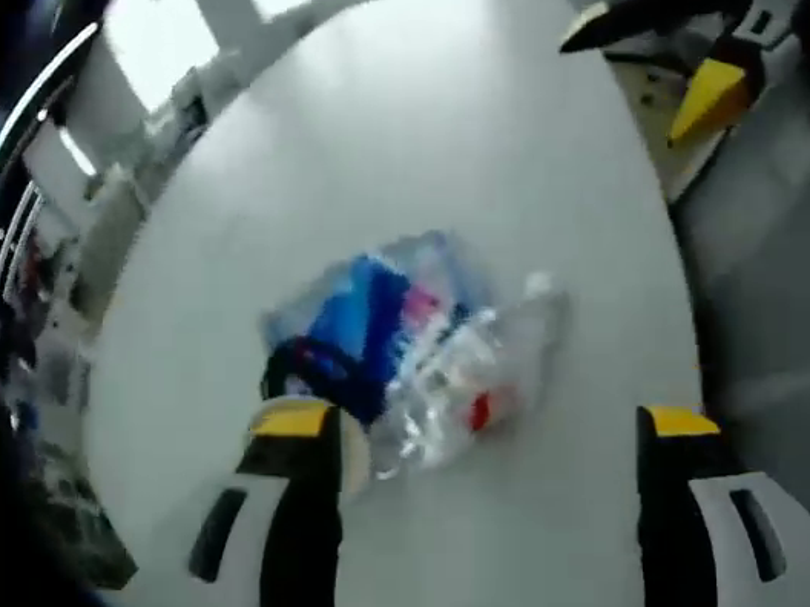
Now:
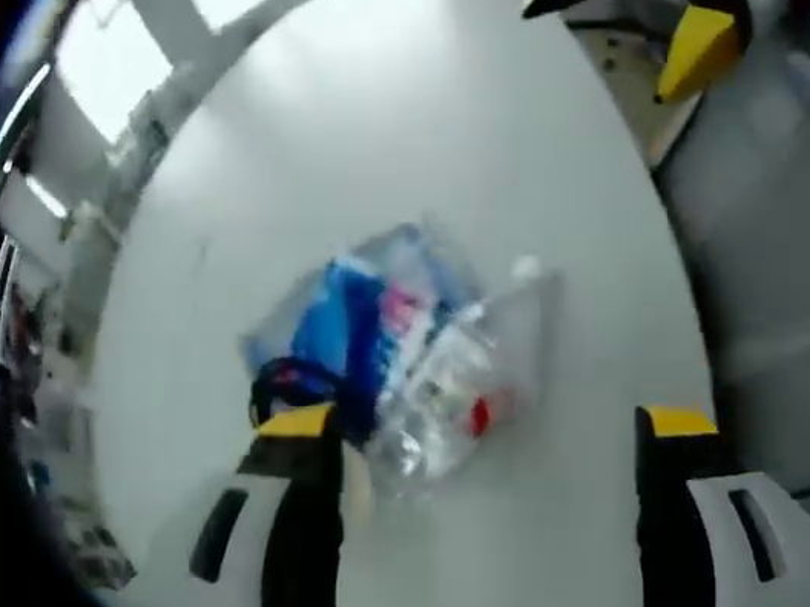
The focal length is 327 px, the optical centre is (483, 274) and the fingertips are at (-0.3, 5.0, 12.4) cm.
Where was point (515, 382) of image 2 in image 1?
[517, 380]
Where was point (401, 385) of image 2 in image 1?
[410, 376]
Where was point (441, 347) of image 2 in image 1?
[453, 344]
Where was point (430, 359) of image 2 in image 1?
[441, 355]
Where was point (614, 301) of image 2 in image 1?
[618, 320]
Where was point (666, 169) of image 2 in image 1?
[685, 204]
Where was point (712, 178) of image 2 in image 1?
[729, 217]
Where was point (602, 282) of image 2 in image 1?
[608, 303]
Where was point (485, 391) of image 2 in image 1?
[488, 386]
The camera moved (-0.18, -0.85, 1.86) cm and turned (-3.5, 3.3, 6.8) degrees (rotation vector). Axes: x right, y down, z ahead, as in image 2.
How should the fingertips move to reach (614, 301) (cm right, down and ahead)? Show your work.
Same point in image 1: (618, 320)
Lens distortion: too large to triangulate
Depth: about 22.5 cm
Right of the camera: about 9.6 cm
Down from the camera: about 2.0 cm
From the fingertips = (right, down, depth) - fingertips = (9.6, 2.0, 22.5) - (-0.3, 5.0, 12.4) = (9.9, -3.0, 10.1) cm
Between the fingers? no
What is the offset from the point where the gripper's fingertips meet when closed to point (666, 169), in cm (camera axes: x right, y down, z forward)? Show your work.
Same point in image 1: (685, 204)
Lens distortion: too large to triangulate
Depth: about 25.6 cm
Right of the camera: about 16.9 cm
Down from the camera: about -9.7 cm
From the fingertips = (right, down, depth) - fingertips = (16.9, -9.7, 25.6) - (-0.3, 5.0, 12.4) = (17.2, -14.7, 13.2) cm
Between the fingers? no
